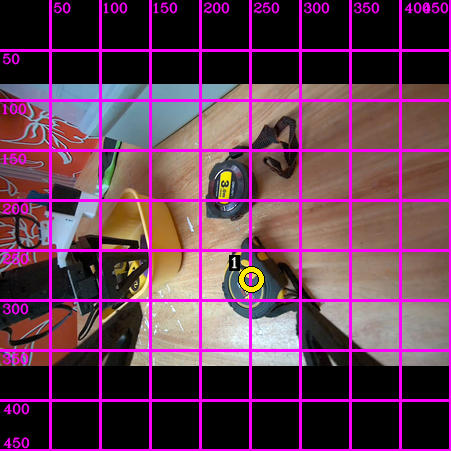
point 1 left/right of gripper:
Right
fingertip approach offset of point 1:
0.05m
